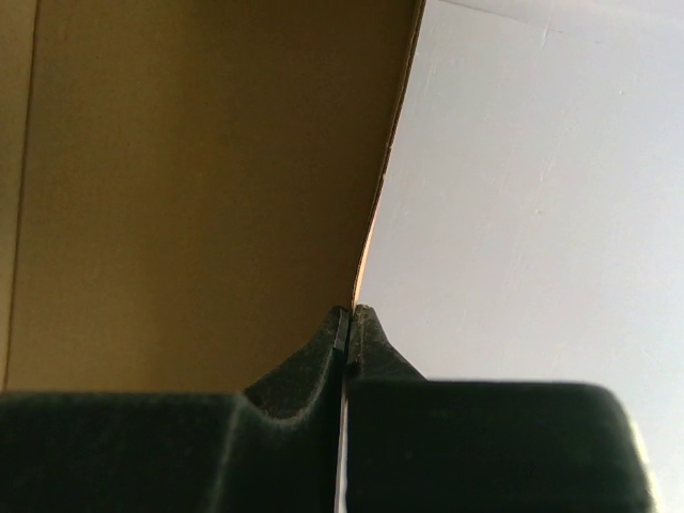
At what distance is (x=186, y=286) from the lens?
0.597 feet

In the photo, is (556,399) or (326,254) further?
(326,254)

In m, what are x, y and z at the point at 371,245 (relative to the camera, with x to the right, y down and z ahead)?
(0.040, -0.015, 0.620)

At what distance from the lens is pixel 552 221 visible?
1.855 ft

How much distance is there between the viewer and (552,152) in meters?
0.546

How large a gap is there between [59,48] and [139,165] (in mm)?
52

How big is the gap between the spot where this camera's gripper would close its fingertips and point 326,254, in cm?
2.8

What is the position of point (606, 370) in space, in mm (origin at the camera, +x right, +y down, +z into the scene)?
(358, 154, 598)

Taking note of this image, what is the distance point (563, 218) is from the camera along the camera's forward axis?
562 mm

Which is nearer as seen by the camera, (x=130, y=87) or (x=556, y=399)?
(x=556, y=399)

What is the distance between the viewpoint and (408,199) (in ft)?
1.949

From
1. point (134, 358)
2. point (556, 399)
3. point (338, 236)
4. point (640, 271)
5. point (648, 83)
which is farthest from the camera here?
point (640, 271)

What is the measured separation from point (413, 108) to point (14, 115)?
0.462 metres

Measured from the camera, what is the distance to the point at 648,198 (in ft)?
1.766

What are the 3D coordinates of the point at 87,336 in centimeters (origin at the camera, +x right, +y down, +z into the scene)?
(-10.2, 3.2, 19.1)

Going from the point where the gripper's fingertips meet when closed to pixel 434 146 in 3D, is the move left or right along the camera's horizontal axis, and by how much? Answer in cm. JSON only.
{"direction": "right", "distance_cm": 11.3}

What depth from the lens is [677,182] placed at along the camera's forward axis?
20.80 inches

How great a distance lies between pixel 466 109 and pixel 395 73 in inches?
17.06

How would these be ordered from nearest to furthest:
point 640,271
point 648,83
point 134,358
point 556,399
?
1. point 556,399
2. point 134,358
3. point 648,83
4. point 640,271

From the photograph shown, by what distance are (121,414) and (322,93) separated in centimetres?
15.1

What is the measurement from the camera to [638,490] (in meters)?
0.028

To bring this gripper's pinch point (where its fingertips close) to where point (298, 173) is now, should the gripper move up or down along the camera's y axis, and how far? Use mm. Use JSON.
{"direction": "up", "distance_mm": 49}

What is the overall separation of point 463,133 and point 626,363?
14.87 inches

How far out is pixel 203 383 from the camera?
0.183 metres

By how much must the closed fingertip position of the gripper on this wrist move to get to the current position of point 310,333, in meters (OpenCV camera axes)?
(-0.014, 0.009, 0.021)

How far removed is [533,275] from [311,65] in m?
0.502
